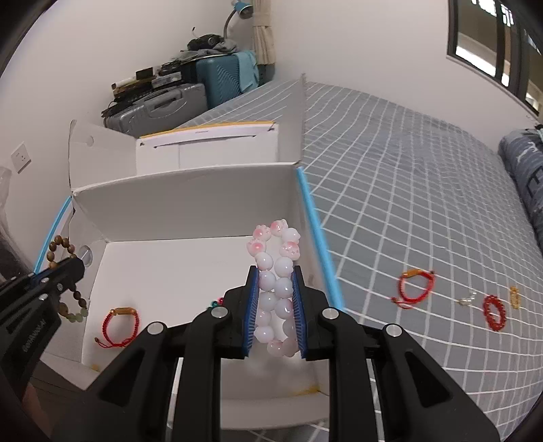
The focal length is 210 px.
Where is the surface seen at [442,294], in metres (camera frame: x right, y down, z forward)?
(0.254, 0.113, 0.233)

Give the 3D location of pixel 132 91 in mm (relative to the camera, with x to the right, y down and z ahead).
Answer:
(-602, -538, 582)

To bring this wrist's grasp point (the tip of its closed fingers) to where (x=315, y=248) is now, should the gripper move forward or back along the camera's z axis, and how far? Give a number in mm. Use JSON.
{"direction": "forward", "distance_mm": 33}

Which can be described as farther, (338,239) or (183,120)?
(183,120)

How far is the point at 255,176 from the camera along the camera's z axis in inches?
9.12

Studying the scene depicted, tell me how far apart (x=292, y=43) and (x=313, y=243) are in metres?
1.266

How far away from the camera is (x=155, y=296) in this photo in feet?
0.764

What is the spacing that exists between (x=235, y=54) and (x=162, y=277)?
3.619 feet

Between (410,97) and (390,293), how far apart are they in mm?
1062

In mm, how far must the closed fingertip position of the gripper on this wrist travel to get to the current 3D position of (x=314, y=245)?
50

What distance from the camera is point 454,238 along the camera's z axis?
0.318 meters

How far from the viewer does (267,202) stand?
0.858 feet

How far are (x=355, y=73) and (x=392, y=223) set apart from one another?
0.967 metres

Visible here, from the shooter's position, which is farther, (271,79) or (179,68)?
(271,79)

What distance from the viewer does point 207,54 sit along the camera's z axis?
2.459 ft

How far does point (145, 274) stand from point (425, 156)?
0.842 meters

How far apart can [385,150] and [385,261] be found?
1.453 feet

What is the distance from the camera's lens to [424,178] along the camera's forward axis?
0.476 m

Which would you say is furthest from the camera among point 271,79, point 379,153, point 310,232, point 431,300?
point 271,79

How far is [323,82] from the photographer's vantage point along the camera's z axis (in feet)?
3.209

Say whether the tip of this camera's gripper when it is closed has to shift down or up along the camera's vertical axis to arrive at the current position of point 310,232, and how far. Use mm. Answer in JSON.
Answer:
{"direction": "up", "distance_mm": 27}

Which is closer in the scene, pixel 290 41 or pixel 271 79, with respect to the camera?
pixel 290 41

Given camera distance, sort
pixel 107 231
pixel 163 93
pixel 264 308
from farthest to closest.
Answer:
pixel 163 93 > pixel 107 231 > pixel 264 308

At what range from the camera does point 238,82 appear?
90.1 centimetres

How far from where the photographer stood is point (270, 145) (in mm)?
439

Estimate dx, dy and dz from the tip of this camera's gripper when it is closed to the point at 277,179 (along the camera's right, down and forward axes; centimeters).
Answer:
(-0.1, -8.5, 10.7)

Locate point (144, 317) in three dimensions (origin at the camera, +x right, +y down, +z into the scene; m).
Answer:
(-0.173, 0.125, 0.211)
